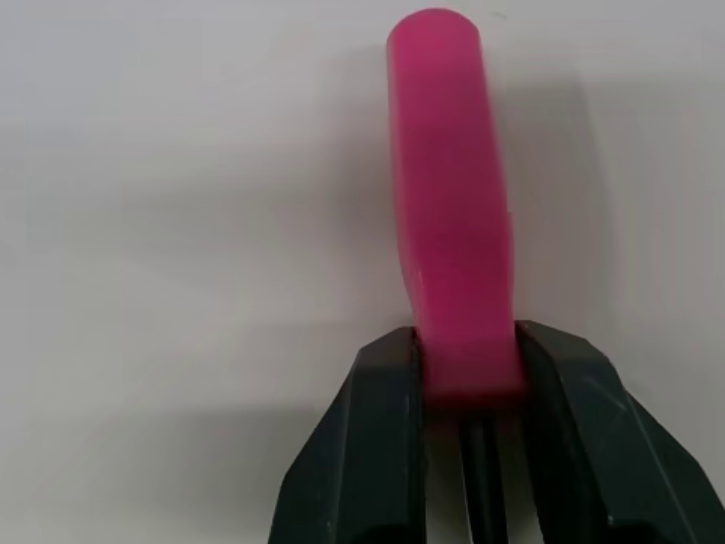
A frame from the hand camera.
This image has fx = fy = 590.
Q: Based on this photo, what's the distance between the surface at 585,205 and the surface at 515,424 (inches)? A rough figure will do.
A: ~2 in
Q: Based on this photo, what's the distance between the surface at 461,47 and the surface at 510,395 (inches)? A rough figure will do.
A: ~3 in
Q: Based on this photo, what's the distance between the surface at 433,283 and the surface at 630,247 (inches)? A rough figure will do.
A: ~2 in
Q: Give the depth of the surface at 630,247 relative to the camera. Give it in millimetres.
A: ~108 mm
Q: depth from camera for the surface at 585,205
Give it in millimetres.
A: ~114 mm
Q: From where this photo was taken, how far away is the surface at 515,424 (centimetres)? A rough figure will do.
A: ~9 cm
